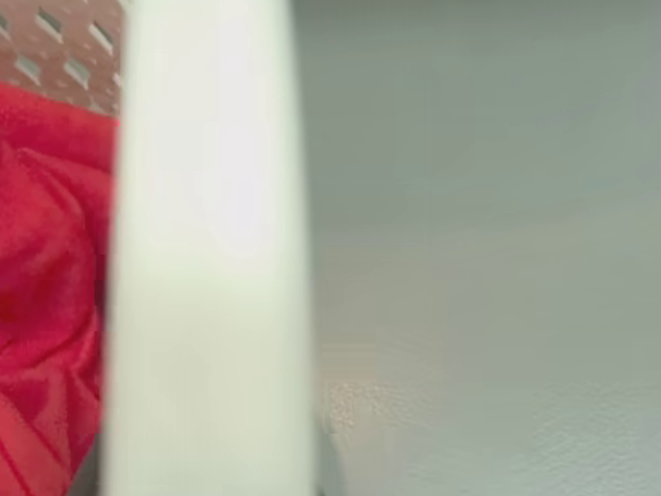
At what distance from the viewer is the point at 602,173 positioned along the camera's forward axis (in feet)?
0.76

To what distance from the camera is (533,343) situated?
0.22m

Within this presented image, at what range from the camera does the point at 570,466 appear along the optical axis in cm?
20.4

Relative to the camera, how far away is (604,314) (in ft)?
0.71

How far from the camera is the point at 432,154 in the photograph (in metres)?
0.24
